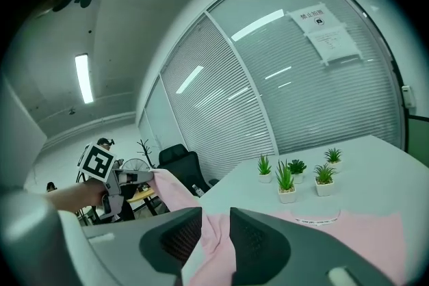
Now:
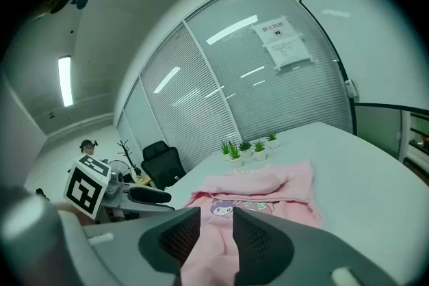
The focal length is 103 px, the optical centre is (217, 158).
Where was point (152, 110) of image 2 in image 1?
[173, 110]
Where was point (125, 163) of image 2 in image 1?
[145, 162]
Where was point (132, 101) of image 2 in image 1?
[153, 101]
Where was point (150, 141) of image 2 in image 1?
[169, 144]
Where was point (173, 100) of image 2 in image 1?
[196, 100]
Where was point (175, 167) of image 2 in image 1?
[193, 174]
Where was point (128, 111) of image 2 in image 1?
[149, 111]
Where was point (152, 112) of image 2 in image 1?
[172, 112]
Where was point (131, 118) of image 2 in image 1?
[152, 117]
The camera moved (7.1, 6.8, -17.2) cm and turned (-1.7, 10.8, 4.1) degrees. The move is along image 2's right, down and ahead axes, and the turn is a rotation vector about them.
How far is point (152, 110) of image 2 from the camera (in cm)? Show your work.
Same point in image 1: (173, 110)
Lens distortion: too large to triangulate
Estimated depth ≈ 136.7 cm
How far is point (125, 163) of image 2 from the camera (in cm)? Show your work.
Same point in image 1: (145, 162)
Lens distortion: too large to triangulate
Estimated depth ≈ 202.7 cm
